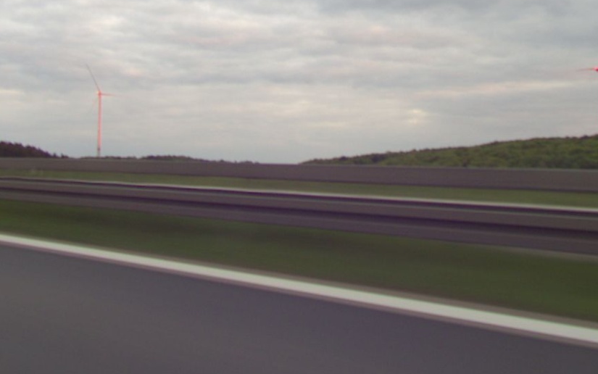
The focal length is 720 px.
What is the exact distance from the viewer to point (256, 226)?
10173 mm

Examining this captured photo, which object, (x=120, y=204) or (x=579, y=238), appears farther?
(x=120, y=204)

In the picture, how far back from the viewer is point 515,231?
22.2ft

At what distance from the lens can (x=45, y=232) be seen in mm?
11374

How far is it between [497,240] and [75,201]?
7.04 metres

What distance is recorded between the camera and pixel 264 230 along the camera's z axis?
998 cm

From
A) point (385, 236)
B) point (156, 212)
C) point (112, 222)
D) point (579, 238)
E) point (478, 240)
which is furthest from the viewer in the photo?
point (112, 222)

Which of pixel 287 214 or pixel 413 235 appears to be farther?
pixel 287 214

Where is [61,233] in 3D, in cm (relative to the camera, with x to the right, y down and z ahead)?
(-364, 68, 1113)

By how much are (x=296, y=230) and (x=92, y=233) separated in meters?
3.77

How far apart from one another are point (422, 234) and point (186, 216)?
3.58 meters

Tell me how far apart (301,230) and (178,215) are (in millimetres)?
1776

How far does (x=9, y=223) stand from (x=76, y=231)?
1.93 m

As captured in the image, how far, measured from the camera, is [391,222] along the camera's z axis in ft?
25.1

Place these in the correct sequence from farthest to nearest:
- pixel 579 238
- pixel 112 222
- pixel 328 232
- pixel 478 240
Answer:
pixel 112 222
pixel 328 232
pixel 478 240
pixel 579 238

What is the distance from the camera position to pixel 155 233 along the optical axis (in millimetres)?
10573

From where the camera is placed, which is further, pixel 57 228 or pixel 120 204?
pixel 57 228

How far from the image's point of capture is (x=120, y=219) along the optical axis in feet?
38.9

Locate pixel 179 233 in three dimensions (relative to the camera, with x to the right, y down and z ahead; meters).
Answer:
(-1.75, 0.65, 10.65)

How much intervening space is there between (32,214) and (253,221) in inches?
243

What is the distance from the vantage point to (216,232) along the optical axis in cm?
1011

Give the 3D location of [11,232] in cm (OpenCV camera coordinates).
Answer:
(-457, 69, 1155)

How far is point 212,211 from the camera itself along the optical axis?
9367 millimetres
